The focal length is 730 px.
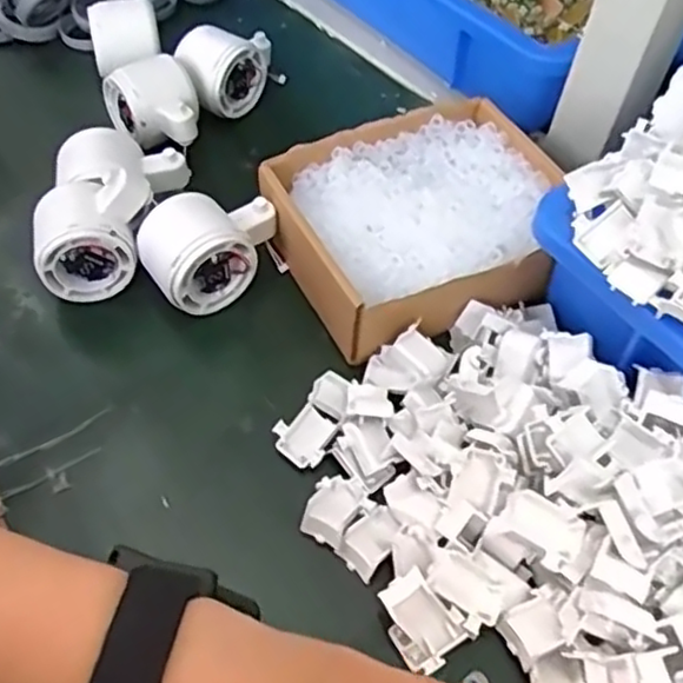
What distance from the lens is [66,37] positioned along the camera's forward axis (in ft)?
1.98

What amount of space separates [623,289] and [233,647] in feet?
0.77

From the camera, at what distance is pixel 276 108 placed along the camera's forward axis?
572 millimetres

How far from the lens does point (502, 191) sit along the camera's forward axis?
458 millimetres

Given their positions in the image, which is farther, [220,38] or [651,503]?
[220,38]

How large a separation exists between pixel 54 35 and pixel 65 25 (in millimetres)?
14

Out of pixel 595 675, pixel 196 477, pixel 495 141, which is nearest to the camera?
pixel 595 675

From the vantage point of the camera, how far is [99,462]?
0.37 metres

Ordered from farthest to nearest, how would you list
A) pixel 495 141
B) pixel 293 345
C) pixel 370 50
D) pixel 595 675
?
1. pixel 370 50
2. pixel 495 141
3. pixel 293 345
4. pixel 595 675

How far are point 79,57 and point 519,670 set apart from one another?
0.57m

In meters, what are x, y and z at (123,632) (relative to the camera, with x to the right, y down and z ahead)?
(-0.072, 0.096, 0.240)

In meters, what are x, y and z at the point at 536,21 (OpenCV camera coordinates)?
(0.163, -0.270, 0.626)

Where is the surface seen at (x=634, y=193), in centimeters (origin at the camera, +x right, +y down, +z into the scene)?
(13.8, -7.1, 36.2)

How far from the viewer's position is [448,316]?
425 mm

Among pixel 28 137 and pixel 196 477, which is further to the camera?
pixel 28 137

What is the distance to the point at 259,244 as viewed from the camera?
1.470 feet

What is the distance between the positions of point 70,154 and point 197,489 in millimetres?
228

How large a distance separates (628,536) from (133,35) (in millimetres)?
498

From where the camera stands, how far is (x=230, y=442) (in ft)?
1.26

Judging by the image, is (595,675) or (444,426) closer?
(595,675)

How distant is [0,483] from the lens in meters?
0.36

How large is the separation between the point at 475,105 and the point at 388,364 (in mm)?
197

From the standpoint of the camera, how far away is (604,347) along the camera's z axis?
386 millimetres
